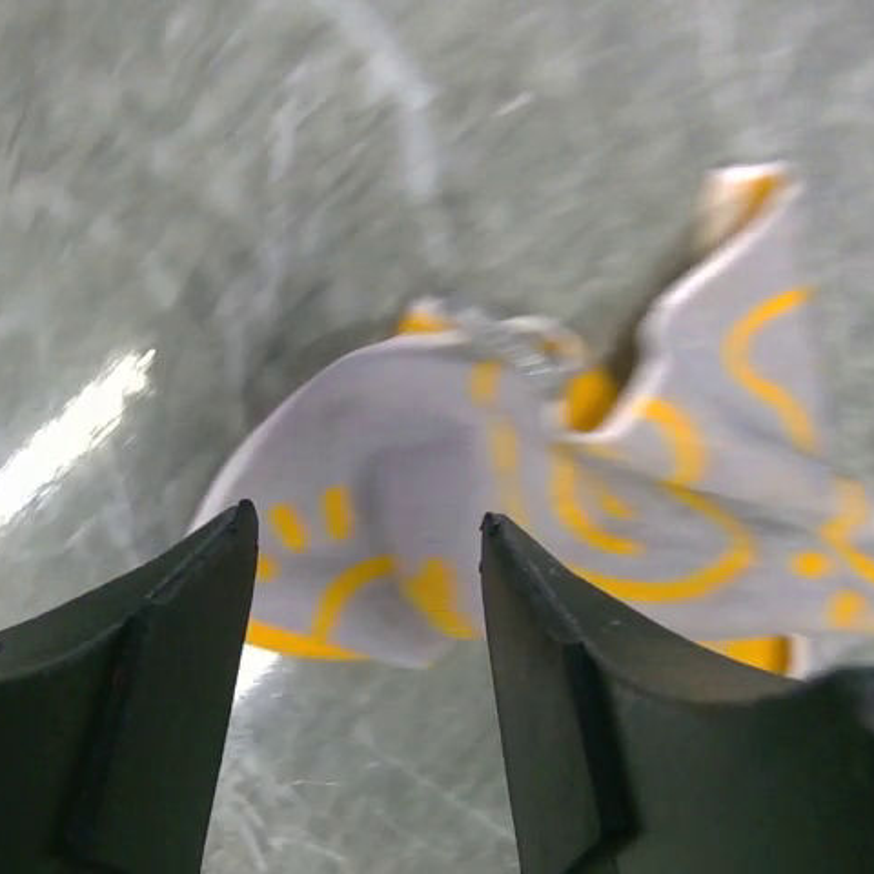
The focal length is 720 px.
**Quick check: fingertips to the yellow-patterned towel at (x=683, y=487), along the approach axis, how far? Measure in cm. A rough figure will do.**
approximately 9 cm

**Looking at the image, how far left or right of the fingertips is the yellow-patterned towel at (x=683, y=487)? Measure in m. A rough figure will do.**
right 0.12 m

